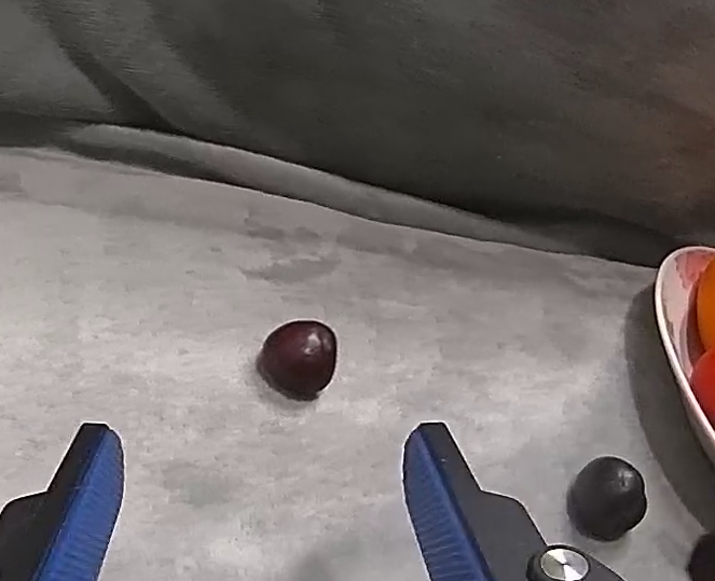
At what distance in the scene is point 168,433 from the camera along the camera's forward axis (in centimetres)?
18.0

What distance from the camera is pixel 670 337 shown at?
0.803ft

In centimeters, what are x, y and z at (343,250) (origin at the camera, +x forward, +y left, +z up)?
(26.1, 0.5, 1.6)

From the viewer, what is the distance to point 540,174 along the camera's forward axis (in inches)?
11.35

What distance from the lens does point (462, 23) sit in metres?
0.23

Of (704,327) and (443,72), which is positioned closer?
(443,72)

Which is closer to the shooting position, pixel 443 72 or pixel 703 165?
pixel 443 72

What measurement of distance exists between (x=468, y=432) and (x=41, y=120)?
0.20 meters

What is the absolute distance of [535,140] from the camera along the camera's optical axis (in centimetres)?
27.2

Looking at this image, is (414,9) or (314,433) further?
(414,9)

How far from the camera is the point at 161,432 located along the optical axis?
17.9cm

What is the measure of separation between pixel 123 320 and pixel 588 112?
20.2cm

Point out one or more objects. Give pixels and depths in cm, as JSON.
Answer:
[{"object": "flowered plate", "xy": [672, 295], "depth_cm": 28.3}]

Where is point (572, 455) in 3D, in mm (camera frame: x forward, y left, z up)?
(227, -79, -59)

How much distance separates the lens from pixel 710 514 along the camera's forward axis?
0.749 feet

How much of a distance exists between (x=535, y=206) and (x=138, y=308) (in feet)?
0.63

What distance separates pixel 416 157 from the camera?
0.28m

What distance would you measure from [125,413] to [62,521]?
3.81 inches
